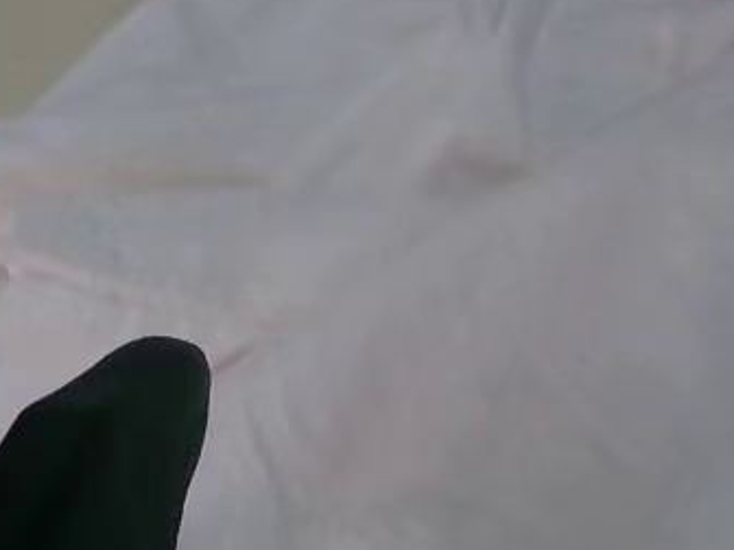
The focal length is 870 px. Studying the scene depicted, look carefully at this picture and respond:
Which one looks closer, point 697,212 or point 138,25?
point 697,212

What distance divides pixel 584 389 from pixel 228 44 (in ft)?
0.628

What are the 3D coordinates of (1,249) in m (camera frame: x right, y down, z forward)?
(-0.119, -0.008, 0.290)

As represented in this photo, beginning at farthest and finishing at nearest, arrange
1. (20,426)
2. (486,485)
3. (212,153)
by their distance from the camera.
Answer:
(212,153), (486,485), (20,426)

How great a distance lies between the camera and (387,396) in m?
0.239

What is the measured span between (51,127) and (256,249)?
103 mm

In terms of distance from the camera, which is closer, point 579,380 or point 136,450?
point 136,450

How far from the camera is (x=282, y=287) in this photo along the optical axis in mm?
259

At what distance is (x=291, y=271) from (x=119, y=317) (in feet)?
0.182

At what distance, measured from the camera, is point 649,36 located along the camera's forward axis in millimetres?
302

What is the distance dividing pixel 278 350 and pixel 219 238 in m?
0.046

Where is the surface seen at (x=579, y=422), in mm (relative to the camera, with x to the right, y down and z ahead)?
(58, 40, 230)

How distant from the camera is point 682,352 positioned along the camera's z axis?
0.770 feet

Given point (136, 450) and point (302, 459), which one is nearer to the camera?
point (136, 450)

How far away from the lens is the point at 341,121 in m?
0.297

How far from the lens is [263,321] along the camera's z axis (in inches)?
10.05

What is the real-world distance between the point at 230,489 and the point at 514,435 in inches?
3.04

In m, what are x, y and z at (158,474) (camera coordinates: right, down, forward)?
(-0.020, 0.020, 0.086)

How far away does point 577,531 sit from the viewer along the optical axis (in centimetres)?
21.6

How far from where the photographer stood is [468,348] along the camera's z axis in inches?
9.56

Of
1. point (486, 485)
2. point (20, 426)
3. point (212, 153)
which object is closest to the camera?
point (20, 426)

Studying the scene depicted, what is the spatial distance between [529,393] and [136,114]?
17.6cm

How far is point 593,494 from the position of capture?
0.722ft
